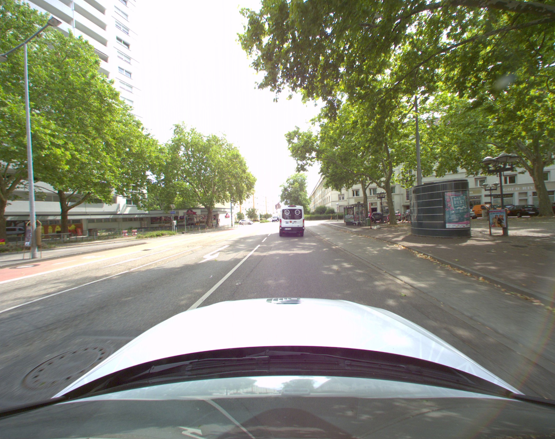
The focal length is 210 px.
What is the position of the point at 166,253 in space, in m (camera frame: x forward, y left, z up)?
(10.59, 5.52, -1.69)

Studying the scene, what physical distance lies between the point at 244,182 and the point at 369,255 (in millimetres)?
34135

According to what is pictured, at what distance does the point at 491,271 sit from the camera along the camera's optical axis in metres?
4.79

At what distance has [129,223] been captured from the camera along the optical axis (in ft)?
132

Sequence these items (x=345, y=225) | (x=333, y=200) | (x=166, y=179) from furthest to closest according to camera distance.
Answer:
1. (x=333, y=200)
2. (x=166, y=179)
3. (x=345, y=225)

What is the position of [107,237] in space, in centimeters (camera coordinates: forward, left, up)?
(2722, 2181, -226)

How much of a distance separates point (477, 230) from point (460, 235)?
158 inches

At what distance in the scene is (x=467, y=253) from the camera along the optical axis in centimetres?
672

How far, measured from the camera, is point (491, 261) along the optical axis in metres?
5.65

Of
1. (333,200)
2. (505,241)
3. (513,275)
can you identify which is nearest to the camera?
(513,275)

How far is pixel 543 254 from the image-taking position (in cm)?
587

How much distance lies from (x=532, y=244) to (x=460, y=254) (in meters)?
3.02

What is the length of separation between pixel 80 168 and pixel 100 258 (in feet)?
43.0

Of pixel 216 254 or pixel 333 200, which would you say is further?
pixel 333 200

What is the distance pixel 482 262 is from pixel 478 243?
3466 mm

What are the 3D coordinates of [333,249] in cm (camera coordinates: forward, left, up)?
(1009, -274, -140)

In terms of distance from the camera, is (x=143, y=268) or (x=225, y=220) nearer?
(x=143, y=268)

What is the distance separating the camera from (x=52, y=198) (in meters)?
32.1

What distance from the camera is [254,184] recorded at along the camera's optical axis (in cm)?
3862

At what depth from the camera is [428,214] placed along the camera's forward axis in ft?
35.0

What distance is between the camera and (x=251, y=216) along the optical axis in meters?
79.9

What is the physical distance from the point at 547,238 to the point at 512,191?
132ft

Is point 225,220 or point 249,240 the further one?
point 225,220
